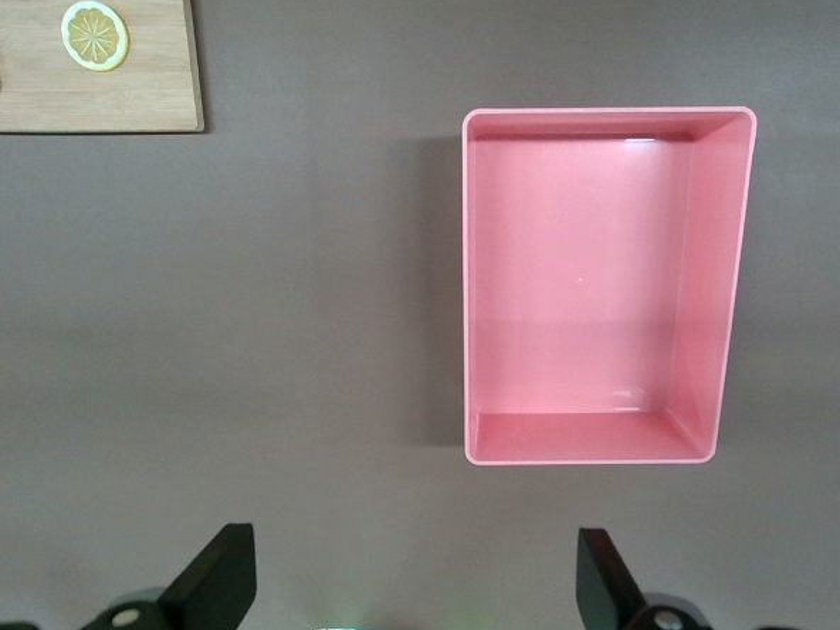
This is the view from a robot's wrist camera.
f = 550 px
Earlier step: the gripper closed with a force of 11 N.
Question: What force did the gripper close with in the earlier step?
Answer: The gripper closed with a force of 11 N.

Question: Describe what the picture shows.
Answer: An empty pink rectangular bin sits on a grey surface, with part of a wooden board holding a lemon slice at the top left and two black gripper fingers at the bottom.

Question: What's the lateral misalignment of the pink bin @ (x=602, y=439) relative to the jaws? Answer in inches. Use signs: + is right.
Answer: +6.4

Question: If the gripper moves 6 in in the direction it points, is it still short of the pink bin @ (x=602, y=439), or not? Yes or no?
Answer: yes

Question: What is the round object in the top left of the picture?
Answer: It looks like a slice of lemon.

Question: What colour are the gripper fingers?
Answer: The gripper fingers are black.

